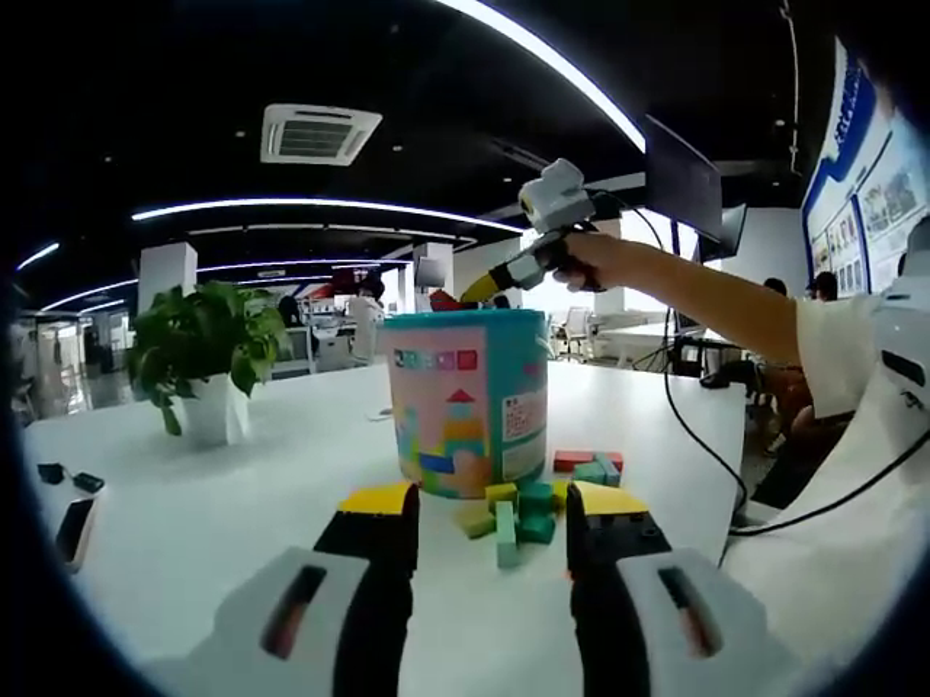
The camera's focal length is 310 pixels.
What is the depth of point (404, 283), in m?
6.049
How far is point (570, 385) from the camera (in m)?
0.799
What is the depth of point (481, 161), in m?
3.393
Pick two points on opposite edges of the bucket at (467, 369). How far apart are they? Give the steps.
Actual size ~ 17.2 cm
Opposite edges: (393, 409), (545, 398)
Apparent size = sqrt((545 - 393)**2 + (409 - 398)**2) = 152 px
